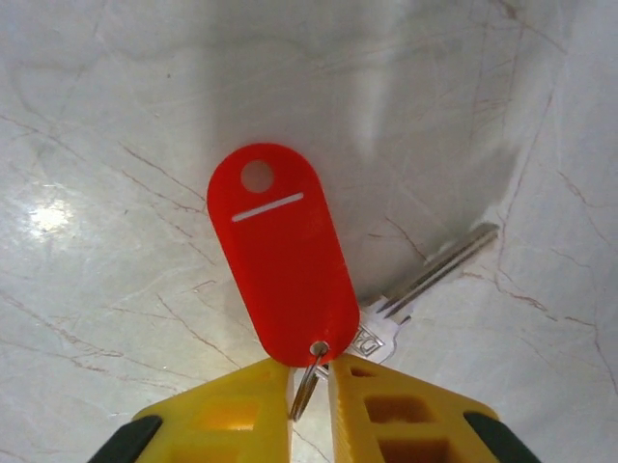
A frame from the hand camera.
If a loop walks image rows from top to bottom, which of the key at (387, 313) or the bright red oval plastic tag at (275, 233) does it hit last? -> the key
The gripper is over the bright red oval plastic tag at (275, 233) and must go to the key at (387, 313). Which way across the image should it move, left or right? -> right
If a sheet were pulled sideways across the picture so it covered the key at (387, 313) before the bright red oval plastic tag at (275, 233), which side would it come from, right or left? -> right
